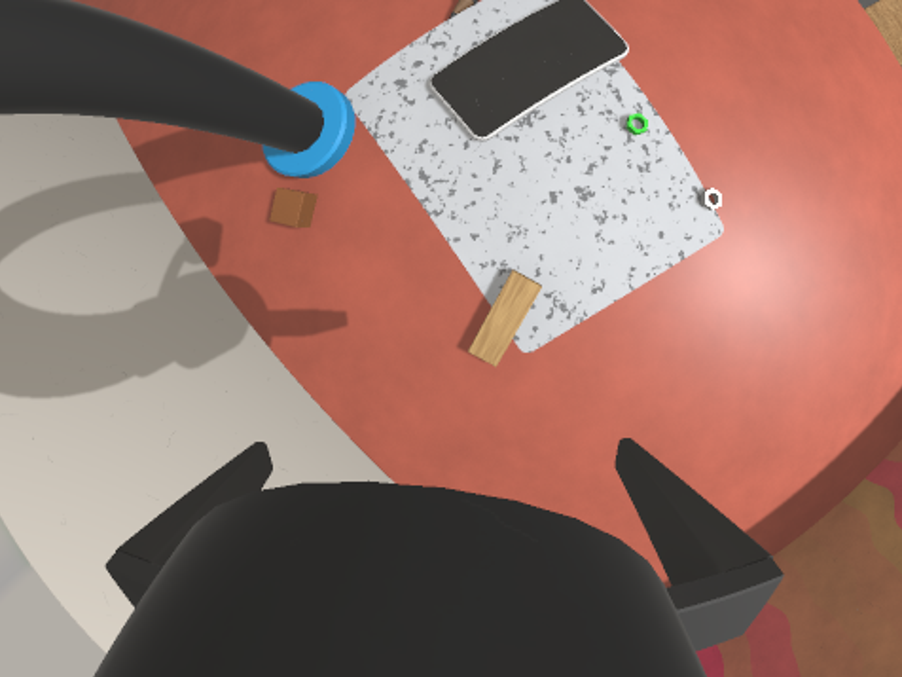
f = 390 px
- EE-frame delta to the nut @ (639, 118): right by 15 centimetres, then up by 17 centimetres, then forward by 20 centimetres
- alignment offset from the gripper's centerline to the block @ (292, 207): left by 14 centimetres, then up by 9 centimetres
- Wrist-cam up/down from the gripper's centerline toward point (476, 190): up
